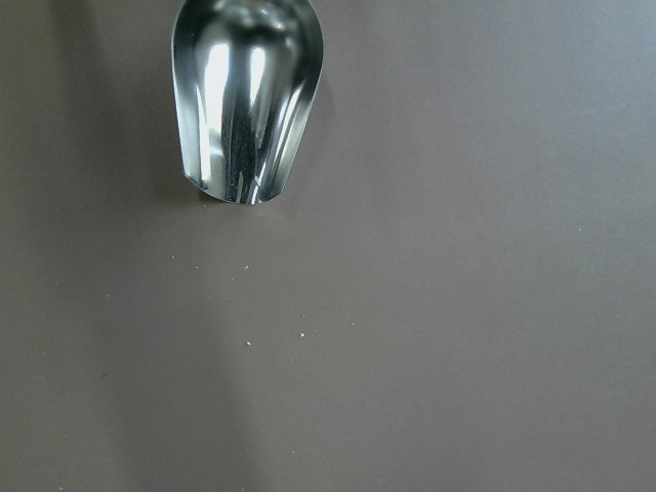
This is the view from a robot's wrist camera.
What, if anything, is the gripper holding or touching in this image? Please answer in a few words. Nothing visible besides a shiny metal scoop.
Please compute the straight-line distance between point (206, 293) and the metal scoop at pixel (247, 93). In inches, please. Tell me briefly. 5.6 inches
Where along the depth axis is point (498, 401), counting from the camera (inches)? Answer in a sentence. That's 13.8 inches.
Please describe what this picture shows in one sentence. The picture shows a shiny, curved metal scoop at the upper edge of the view, above a plain greyish-brown surface scattered with a few tiny pale specks.
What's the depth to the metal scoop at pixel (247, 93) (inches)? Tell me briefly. 12.4 inches or so.
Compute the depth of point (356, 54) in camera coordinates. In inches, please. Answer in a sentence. The depth is 13.3 inches.
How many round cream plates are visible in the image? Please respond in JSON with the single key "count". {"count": 0}
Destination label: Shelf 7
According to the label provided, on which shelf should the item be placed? The item should be placed on shelf 7.
